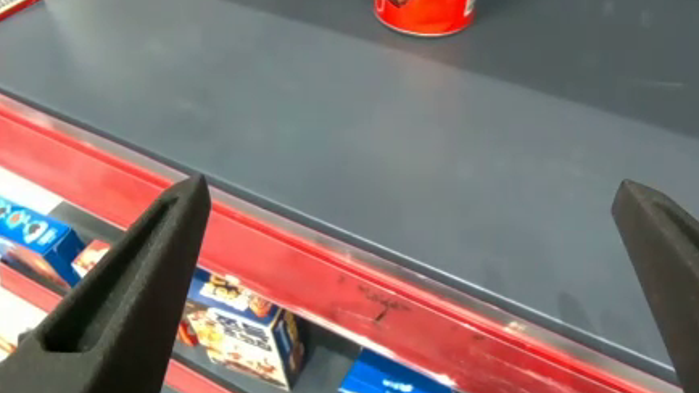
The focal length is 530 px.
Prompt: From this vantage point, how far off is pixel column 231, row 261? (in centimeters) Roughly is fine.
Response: 27

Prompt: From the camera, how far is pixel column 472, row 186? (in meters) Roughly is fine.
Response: 0.25

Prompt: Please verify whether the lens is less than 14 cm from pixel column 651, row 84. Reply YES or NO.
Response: NO

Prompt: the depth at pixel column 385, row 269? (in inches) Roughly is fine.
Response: 9

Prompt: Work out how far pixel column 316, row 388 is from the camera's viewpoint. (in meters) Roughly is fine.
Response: 0.57

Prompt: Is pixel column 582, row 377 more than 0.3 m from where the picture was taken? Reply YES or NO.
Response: NO

